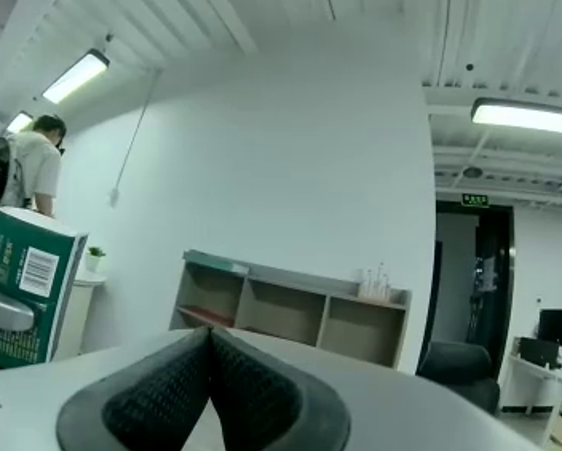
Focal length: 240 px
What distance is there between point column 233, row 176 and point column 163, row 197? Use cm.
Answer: 51.2 centimeters.
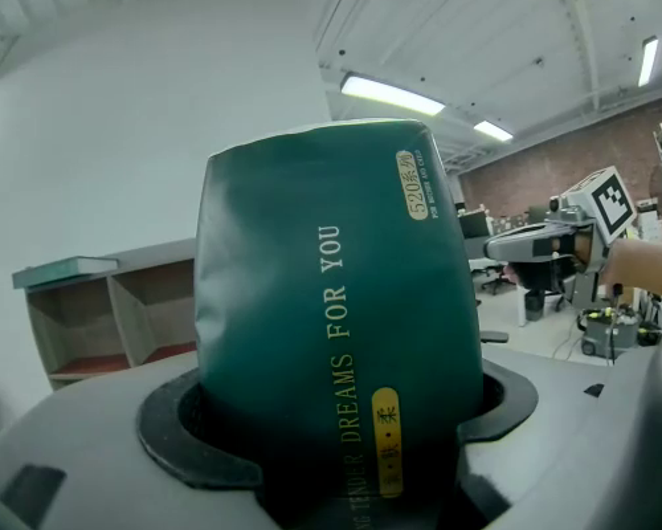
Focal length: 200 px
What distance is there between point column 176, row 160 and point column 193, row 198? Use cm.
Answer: 13.8 centimeters.
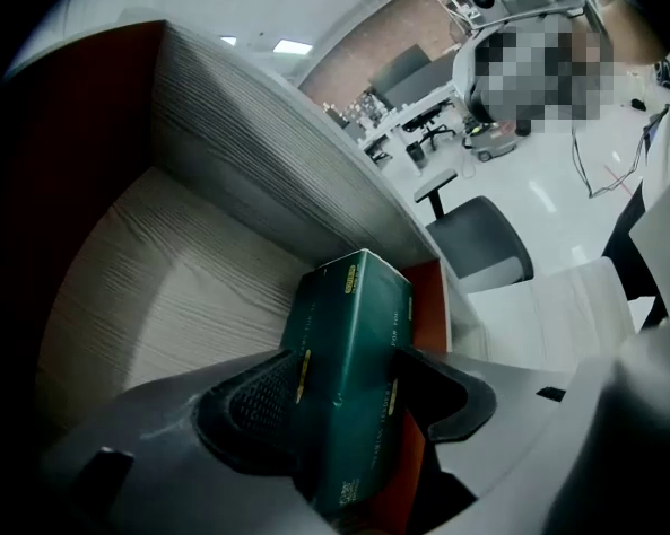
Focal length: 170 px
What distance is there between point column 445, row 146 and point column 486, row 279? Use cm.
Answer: 244.9 centimeters.
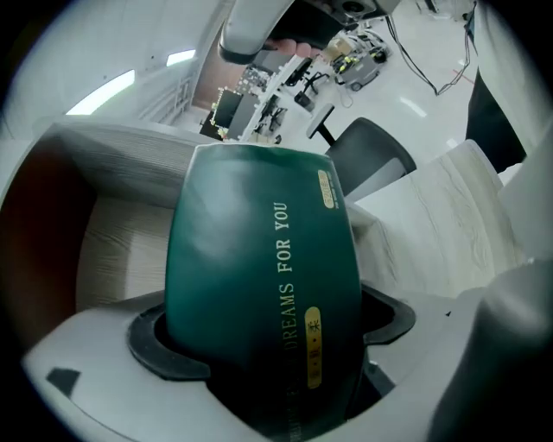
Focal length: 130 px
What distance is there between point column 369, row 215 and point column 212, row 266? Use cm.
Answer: 32.5 centimeters.
